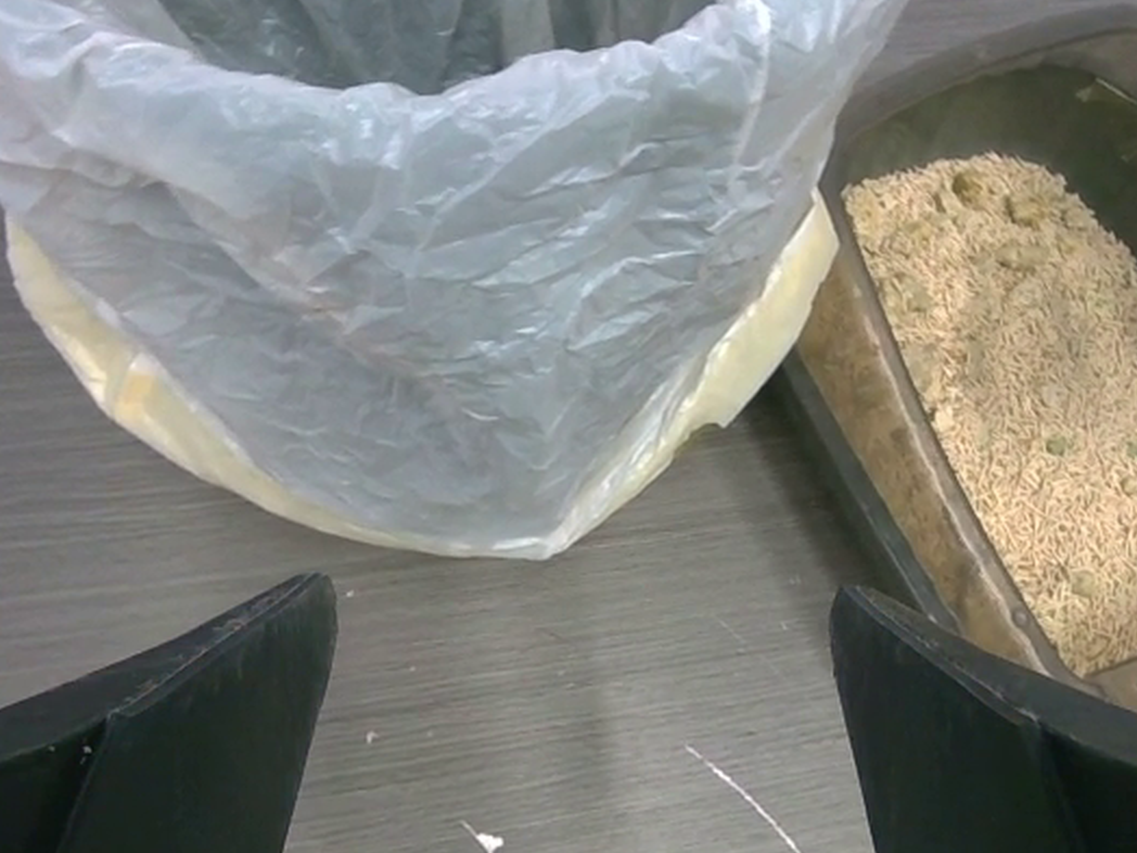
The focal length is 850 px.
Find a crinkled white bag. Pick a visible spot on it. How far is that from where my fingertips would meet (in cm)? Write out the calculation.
Where the fingertips would meet: at (576, 600), depth ≈ 14.9 cm
Crinkled white bag: at (411, 268), depth ≈ 15.8 cm
Ahead = object depth − fingertip depth = 15.8 − 14.9 = 0.9 cm
Right of the fingertips ≈ -3.1 cm
Down from the fingertips ≈ -6.1 cm
Straight-line distance = √(ahead² + right² + down²) = √(0.9² + (-3.1)² + (-6.1)²) = 6.9 cm
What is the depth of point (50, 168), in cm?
18.6
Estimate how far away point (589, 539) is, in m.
0.41
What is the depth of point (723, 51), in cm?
15.3
